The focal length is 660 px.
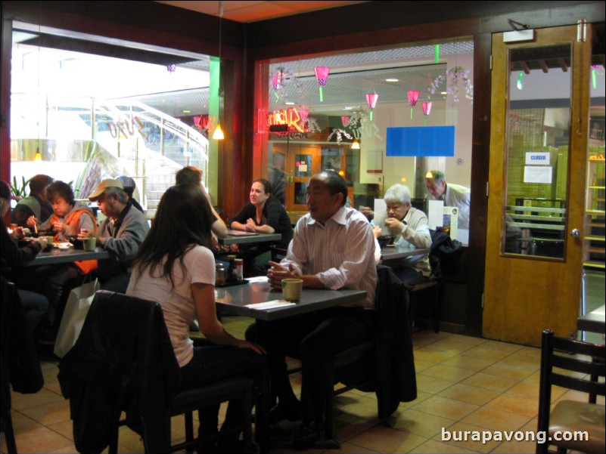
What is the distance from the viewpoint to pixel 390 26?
17.8ft

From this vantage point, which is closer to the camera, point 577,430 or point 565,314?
point 577,430

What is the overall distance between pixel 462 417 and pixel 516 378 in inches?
34.6

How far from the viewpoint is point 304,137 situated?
256 inches

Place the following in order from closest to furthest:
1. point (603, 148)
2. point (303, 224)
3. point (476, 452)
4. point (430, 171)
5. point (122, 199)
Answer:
point (603, 148) < point (476, 452) < point (303, 224) < point (122, 199) < point (430, 171)

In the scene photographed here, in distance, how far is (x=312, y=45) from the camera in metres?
5.95

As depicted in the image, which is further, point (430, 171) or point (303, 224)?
point (430, 171)

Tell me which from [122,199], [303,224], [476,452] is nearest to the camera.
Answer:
[476,452]

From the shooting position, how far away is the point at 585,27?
455cm

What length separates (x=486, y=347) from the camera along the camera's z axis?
4.91 metres

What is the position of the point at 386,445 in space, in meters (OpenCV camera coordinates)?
(0.40, 1.03, 3.10)

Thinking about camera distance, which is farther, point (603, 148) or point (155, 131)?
point (155, 131)

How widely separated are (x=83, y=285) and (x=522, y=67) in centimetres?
346

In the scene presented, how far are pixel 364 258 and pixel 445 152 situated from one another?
267 cm

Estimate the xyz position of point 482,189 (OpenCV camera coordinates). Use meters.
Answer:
(1.39, -0.29, 5.10)

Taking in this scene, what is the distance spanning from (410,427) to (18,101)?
3.51 meters

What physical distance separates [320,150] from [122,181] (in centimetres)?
215

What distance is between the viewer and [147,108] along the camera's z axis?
5.84 meters

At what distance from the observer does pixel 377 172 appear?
604 centimetres

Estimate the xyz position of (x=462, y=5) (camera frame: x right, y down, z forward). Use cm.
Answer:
(123, -171, 506)

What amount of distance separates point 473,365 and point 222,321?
7.00 feet

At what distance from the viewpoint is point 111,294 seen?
97.6 inches

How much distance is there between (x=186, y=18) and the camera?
5805mm
